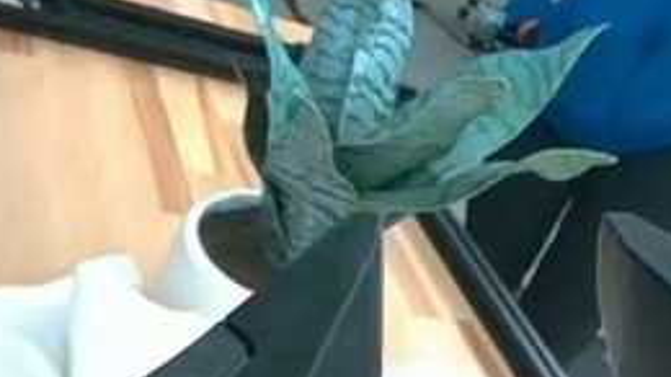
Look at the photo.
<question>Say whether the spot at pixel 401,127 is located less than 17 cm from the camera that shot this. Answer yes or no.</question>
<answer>no</answer>
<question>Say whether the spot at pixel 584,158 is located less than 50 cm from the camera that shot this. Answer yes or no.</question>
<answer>yes</answer>
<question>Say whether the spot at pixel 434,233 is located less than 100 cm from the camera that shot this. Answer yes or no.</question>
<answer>yes</answer>
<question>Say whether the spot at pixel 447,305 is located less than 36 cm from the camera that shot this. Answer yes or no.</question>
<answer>no</answer>
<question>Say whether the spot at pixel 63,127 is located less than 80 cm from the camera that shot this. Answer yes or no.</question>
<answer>yes</answer>
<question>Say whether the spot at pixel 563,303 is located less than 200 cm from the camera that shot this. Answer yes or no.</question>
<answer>yes</answer>
